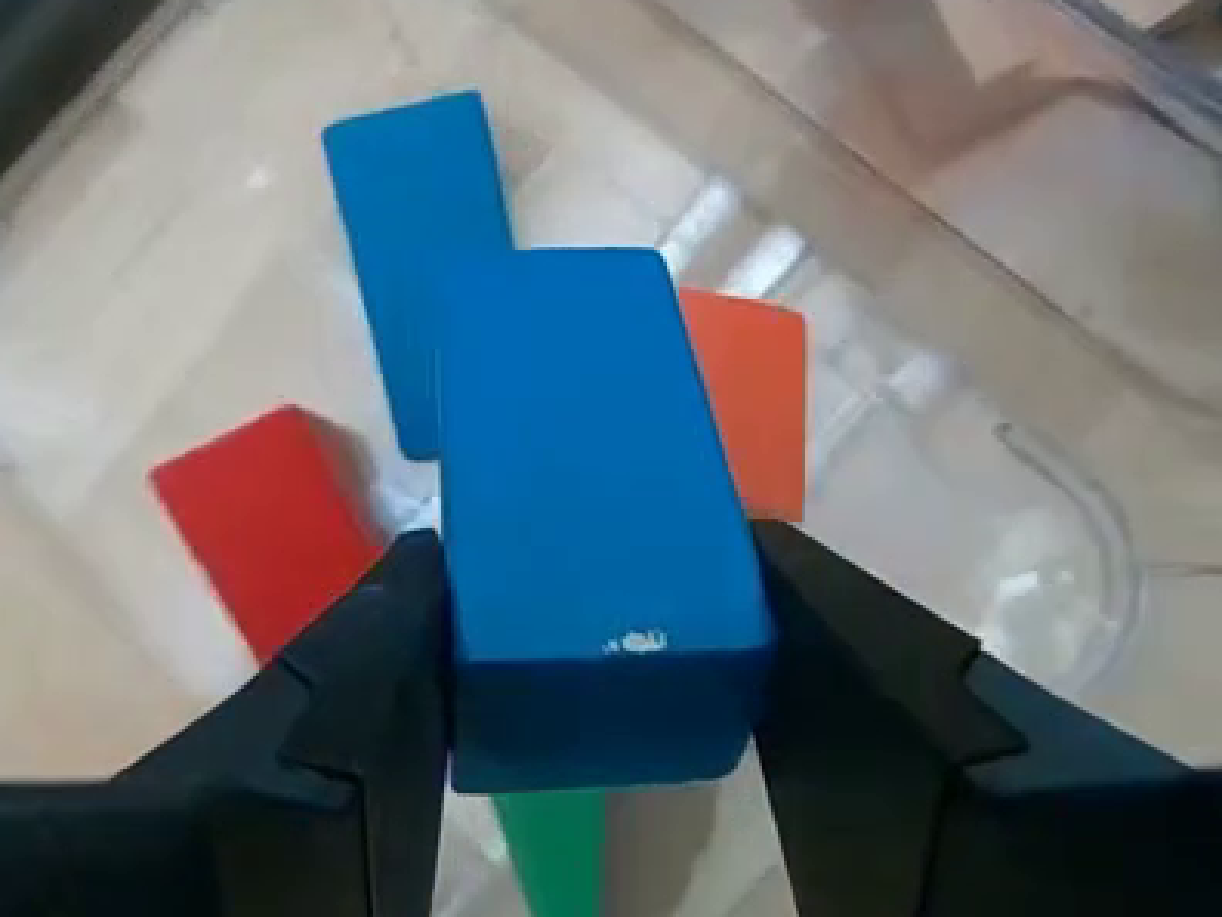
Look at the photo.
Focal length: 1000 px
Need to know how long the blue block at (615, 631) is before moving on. 2.4 inches.
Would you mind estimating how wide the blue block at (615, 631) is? 1.1 inches.
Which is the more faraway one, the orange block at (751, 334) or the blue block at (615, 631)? The orange block.
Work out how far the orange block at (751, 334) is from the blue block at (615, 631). 3.5 inches.
